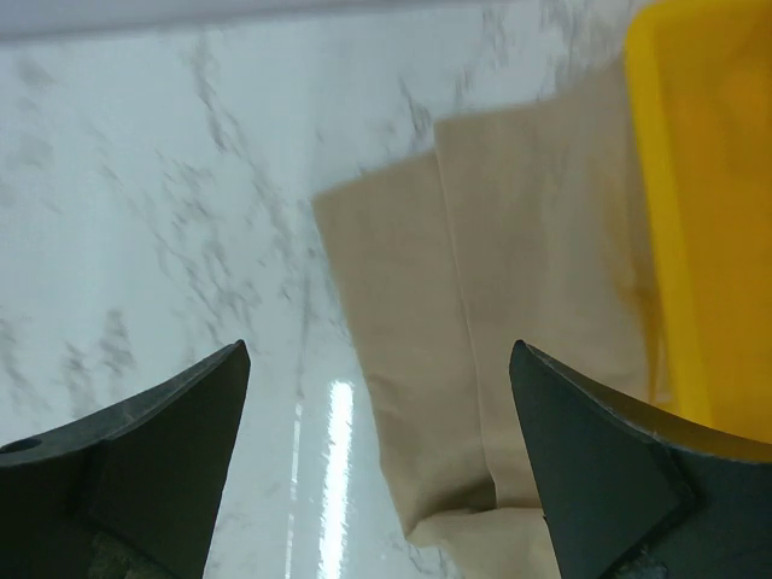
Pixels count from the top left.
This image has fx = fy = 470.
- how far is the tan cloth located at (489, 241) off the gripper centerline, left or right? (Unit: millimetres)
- 68 millimetres to the right
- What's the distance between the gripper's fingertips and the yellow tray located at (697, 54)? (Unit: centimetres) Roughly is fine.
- 24 centimetres
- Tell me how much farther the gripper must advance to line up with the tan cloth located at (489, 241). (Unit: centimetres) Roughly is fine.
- 13 centimetres
